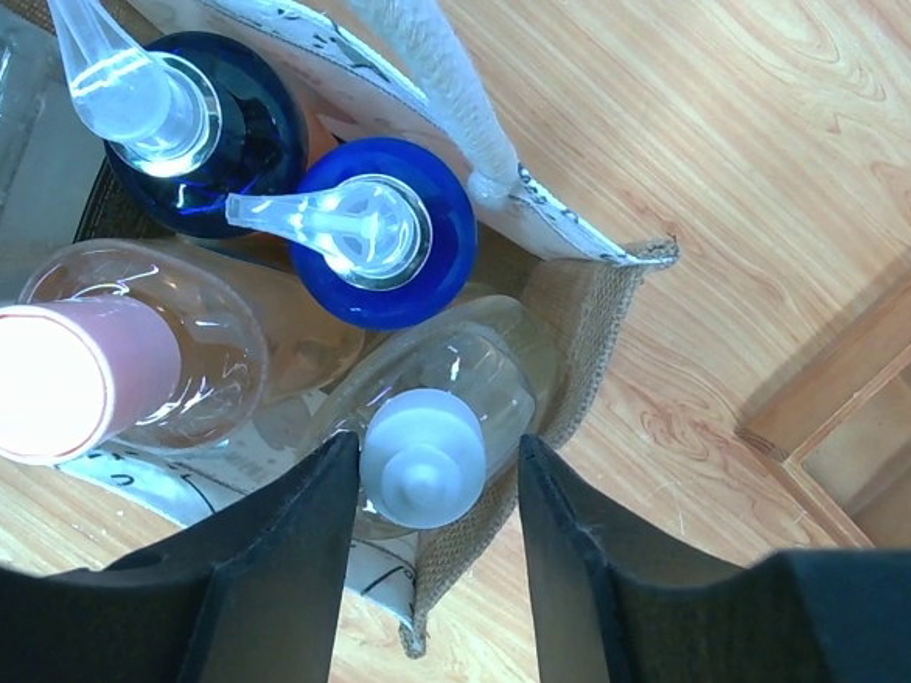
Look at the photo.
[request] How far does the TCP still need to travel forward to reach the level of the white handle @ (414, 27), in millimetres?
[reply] Approx. 14 millimetres.
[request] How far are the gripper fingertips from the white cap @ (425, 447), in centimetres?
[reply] Approx. 1.4 centimetres.
